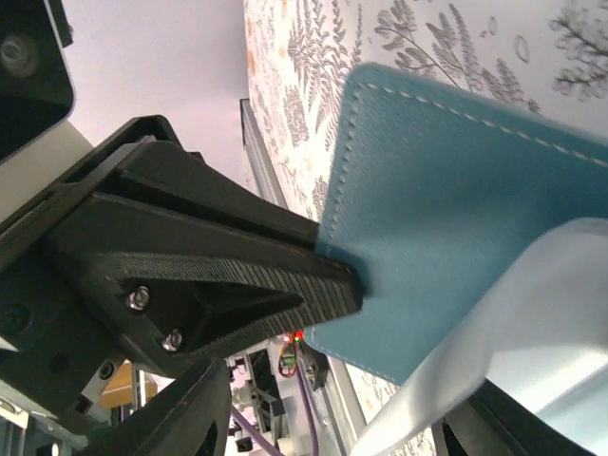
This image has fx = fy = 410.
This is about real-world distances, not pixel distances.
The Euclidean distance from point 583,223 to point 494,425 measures 39 millimetres.
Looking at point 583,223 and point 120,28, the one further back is point 120,28.
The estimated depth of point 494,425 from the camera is 60 millimetres.
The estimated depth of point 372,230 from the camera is 96 millimetres.
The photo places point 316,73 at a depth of 257 millimetres.
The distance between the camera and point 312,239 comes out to 111 millimetres.
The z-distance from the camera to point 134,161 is 128 millimetres.
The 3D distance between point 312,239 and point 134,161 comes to 62 millimetres.
